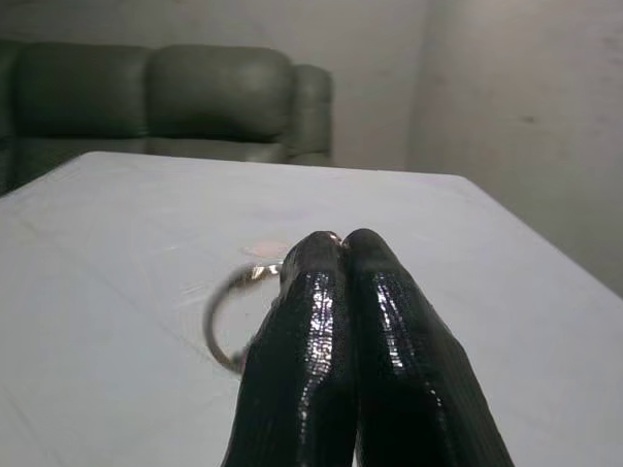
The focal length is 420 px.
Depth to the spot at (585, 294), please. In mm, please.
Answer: 444
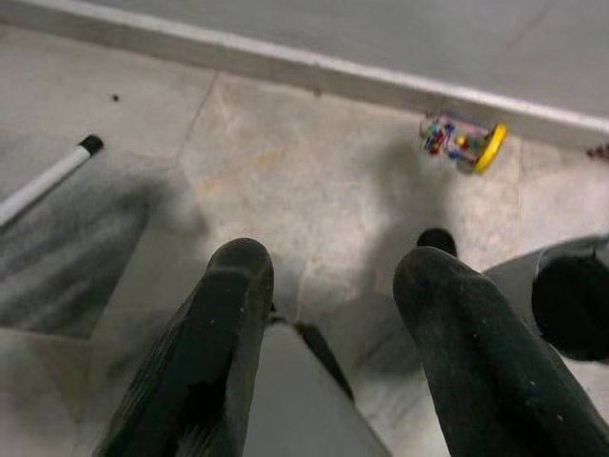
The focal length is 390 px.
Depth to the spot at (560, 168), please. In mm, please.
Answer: 682
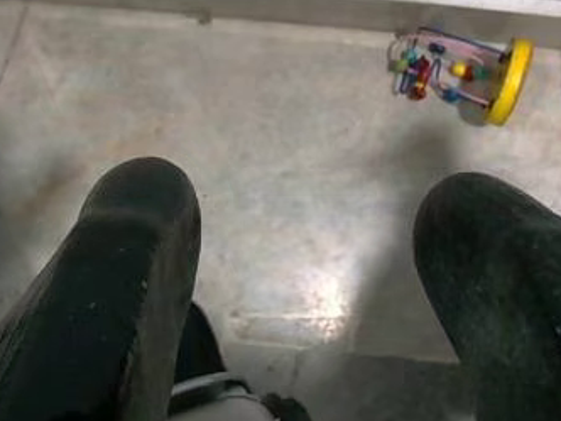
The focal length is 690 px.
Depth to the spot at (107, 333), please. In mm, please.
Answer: 61
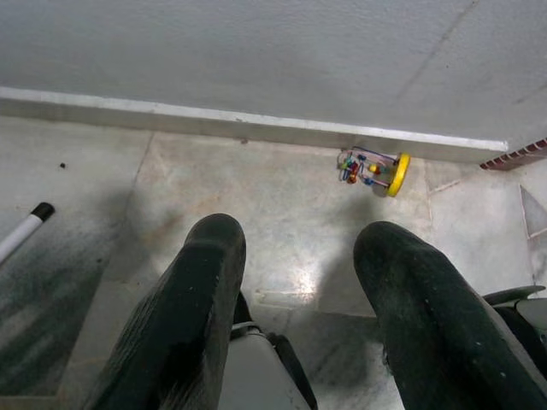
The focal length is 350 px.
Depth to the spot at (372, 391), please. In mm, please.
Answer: 623
